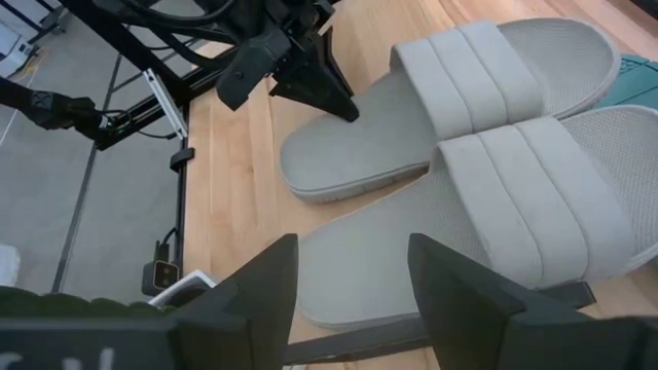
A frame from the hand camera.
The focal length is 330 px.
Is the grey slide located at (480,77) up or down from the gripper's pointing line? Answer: up
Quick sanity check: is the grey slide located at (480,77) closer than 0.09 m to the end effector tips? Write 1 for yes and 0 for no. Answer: 0
